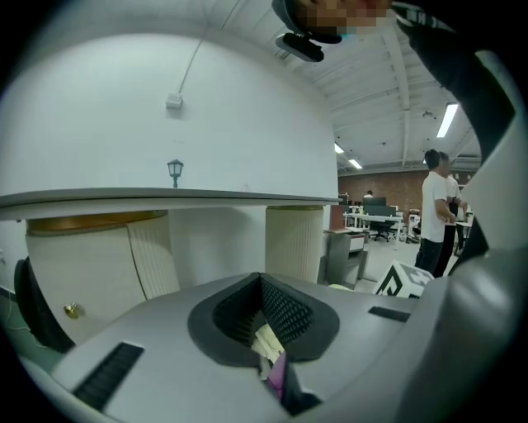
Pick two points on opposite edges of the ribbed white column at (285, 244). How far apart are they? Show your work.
Physical size ≈ 24.9 cm
Endpoints: (266, 244), (321, 244)
Size in pixels = 321 - 266 = 55 px
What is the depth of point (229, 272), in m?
0.764
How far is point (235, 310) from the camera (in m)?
0.073
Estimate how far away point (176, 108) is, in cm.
49.9
